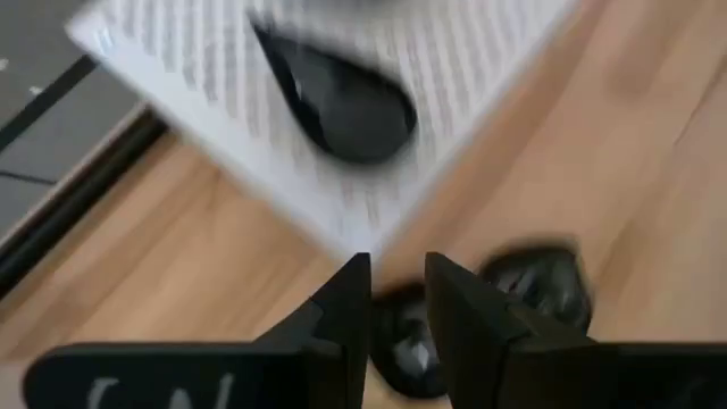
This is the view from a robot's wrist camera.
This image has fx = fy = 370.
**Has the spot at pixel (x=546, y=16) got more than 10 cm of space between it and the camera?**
Yes

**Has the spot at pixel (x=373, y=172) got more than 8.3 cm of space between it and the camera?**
Yes

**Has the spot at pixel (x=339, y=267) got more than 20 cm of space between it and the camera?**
Yes

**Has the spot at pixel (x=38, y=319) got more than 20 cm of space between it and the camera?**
Yes

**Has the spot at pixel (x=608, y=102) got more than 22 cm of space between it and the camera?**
Yes

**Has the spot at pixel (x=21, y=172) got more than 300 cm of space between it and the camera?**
No

